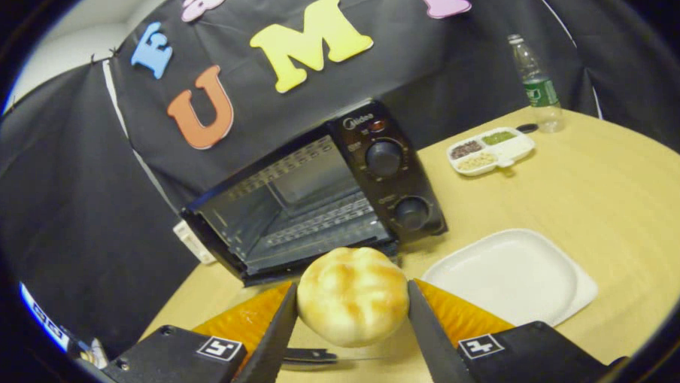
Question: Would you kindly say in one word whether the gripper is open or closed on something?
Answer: Closed

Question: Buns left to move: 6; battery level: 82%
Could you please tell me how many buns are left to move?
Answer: There are 6 buns left to move.

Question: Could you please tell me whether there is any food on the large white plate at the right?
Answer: No, it is empty

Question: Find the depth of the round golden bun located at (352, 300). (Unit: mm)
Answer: 115

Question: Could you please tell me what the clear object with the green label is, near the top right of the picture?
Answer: A plastic bottle

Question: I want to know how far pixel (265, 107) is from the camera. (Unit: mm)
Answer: 741

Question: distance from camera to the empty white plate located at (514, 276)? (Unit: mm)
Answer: 176

